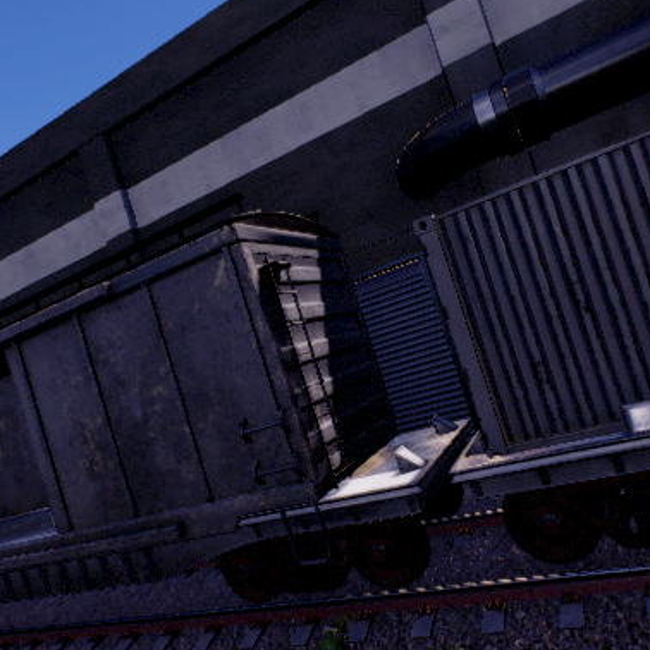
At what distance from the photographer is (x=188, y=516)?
7.15 m

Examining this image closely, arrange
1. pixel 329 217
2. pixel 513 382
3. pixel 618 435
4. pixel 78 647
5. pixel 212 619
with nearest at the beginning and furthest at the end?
1. pixel 618 435
2. pixel 513 382
3. pixel 212 619
4. pixel 78 647
5. pixel 329 217

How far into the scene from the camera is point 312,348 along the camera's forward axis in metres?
6.90

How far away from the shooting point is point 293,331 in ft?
23.0

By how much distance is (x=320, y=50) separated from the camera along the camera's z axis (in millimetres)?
11369

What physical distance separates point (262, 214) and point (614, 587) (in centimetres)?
573

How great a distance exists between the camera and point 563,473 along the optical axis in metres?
5.41

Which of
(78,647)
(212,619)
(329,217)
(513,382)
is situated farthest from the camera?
(329,217)

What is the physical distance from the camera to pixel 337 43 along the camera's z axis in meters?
11.2

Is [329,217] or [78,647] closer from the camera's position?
[78,647]

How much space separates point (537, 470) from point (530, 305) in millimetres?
1676

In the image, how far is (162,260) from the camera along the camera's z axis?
22.8ft

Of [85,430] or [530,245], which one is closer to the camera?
[530,245]

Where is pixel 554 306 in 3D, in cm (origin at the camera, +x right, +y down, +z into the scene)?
(229, -18, 540)

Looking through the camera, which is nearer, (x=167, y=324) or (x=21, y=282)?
(x=167, y=324)

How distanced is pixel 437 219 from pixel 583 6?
6320mm

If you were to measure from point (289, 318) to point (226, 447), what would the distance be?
178 centimetres

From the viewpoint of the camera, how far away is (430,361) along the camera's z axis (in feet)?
36.7

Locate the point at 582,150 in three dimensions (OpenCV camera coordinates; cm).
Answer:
(446, -301, 941)

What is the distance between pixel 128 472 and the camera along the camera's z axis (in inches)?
298

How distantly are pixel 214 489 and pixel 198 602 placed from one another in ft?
9.31

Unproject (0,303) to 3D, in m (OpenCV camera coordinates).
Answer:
(-9.33, -0.61, 16.26)

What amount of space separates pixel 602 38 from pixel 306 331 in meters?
6.19
